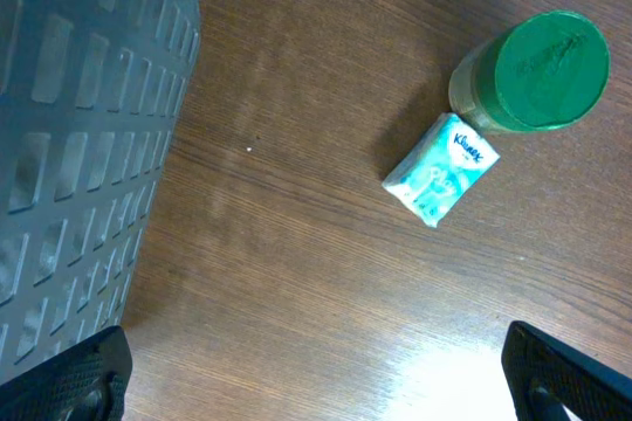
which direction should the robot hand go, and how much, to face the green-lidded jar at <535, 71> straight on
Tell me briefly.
About 12.4 centimetres to the right and 4.9 centimetres up.

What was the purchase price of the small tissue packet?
The photo cannot show its price.

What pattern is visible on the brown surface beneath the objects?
The brown surface displays a streaked wood-grain pattern.

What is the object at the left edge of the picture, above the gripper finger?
A grey plastic basket with slots

